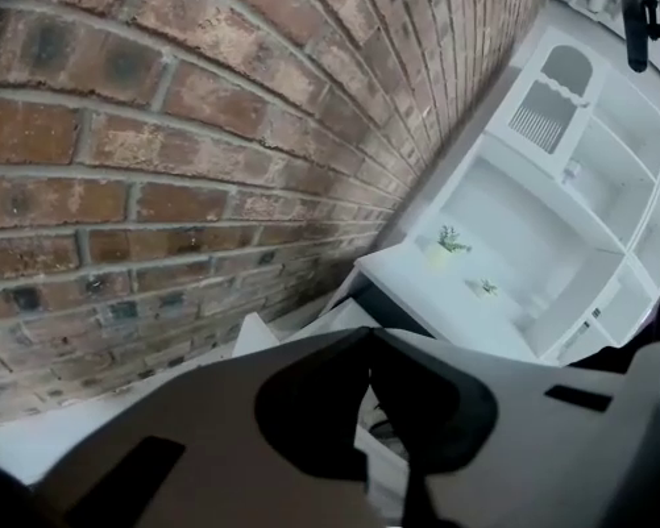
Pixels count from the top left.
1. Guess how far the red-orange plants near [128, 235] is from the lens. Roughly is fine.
Red-orange plants not visible
2. Where in the image can you see any tiny plants?
[449, 241]
